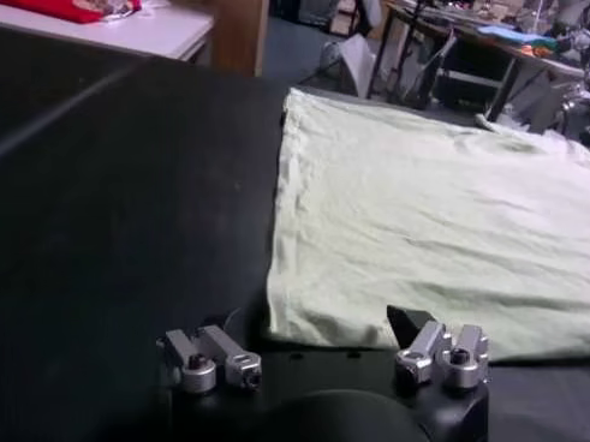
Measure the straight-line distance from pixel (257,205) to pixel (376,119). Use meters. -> The vector from pixel (257,205) to pixel (376,119) has a length of 0.302 meters.
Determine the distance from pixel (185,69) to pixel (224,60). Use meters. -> A straight line from pixel (185,69) to pixel (224,60) would be 0.611 meters long.
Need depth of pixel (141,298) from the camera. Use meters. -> The camera's distance to pixel (141,298) comes out to 0.238 meters.
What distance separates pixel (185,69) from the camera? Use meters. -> Pixel (185,69) has a depth from the camera of 0.592 meters.
